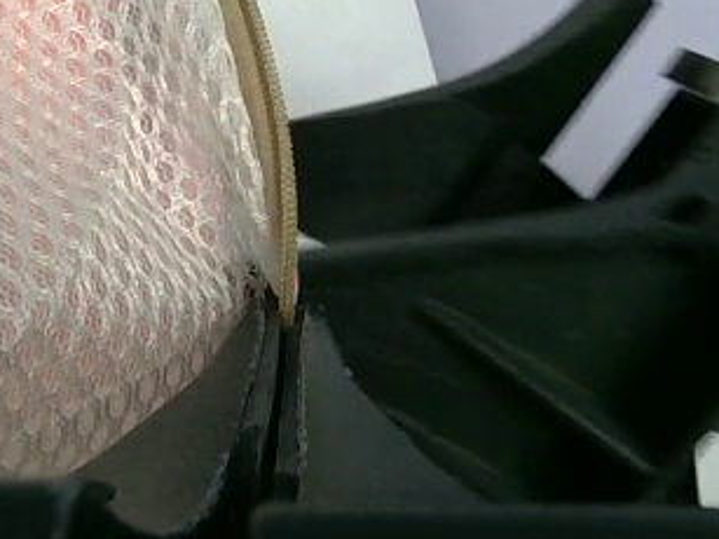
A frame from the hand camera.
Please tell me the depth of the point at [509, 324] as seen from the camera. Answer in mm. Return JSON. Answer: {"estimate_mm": 154}
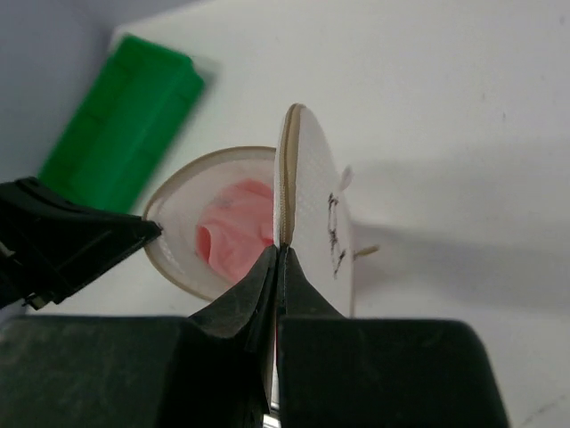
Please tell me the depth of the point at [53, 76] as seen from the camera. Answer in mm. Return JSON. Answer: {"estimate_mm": 788}
